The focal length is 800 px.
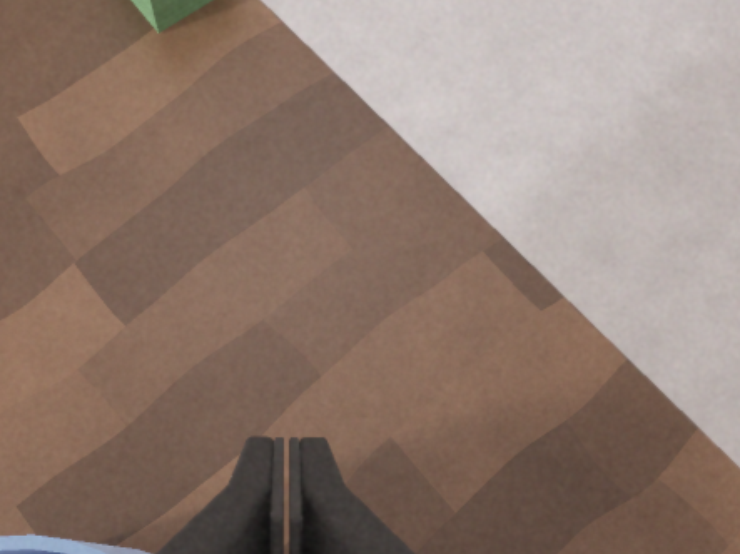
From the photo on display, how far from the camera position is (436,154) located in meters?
1.05

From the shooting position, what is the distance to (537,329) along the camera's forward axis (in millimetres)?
286

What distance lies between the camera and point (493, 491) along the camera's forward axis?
0.27m

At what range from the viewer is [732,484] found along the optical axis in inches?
10.76

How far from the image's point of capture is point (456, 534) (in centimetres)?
25.9

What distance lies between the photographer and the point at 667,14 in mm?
1155

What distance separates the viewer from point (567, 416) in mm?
276
